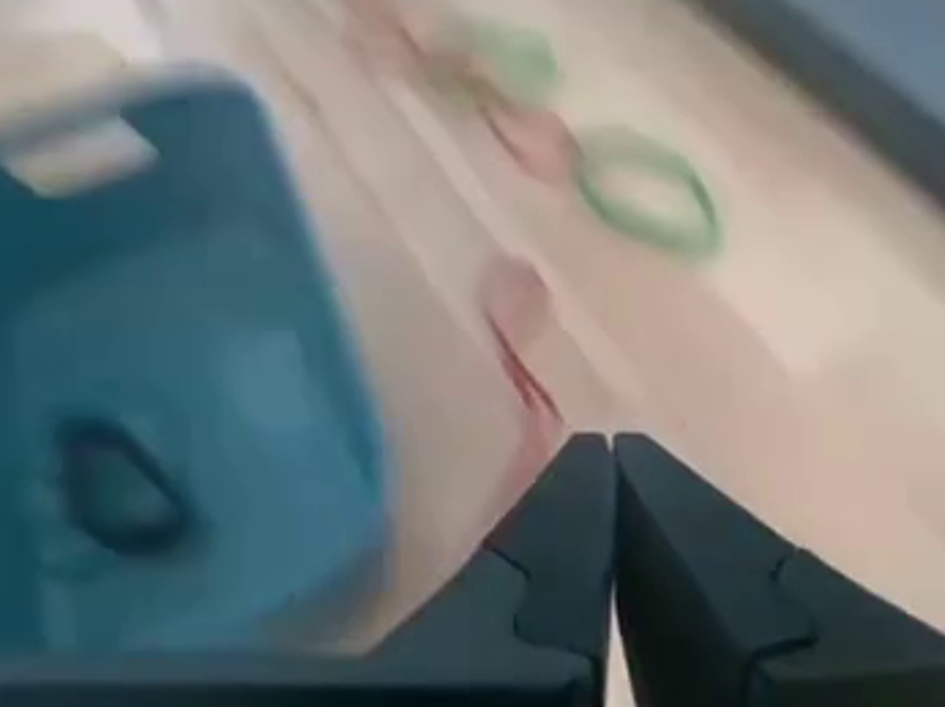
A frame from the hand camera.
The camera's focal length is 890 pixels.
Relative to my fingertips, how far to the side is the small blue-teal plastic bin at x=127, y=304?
left by 16.7 cm

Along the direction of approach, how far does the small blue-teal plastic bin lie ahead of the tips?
roughly 24.4 cm

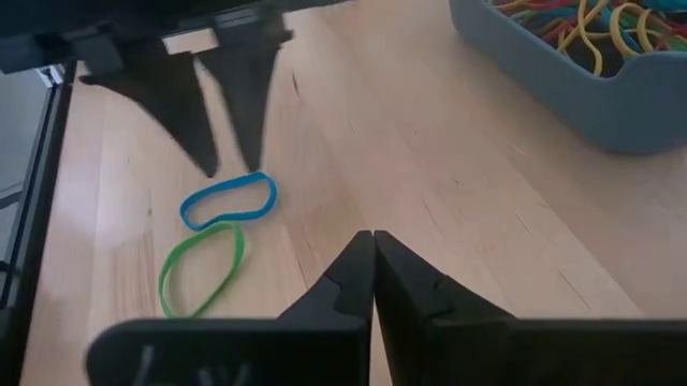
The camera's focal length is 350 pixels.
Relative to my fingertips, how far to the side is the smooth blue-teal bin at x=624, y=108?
right by 12.0 cm

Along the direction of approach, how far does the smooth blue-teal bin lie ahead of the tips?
roughly 6.9 cm

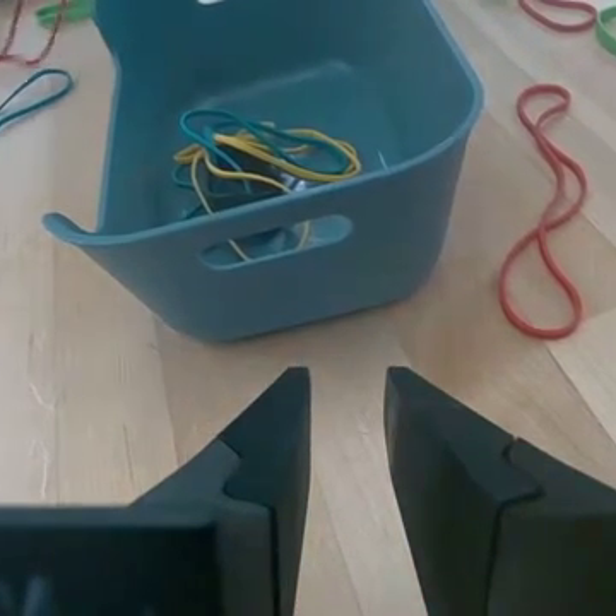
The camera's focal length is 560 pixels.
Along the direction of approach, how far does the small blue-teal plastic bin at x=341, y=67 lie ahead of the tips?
roughly 25.0 cm

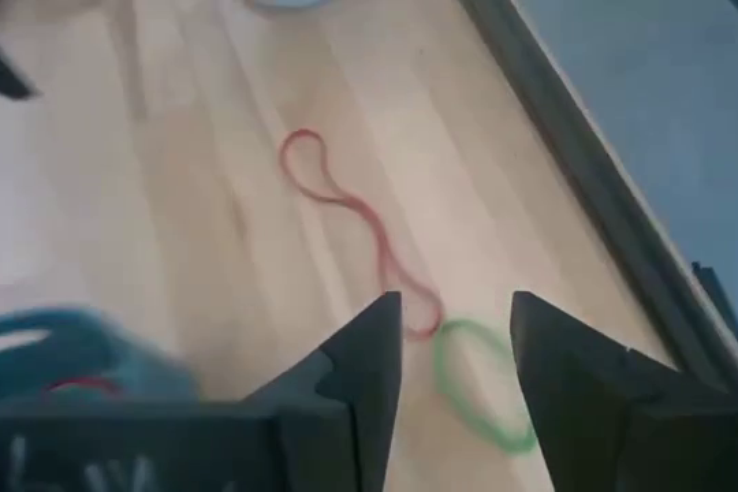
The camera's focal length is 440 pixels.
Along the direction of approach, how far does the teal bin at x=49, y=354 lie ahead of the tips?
roughly 7.7 cm

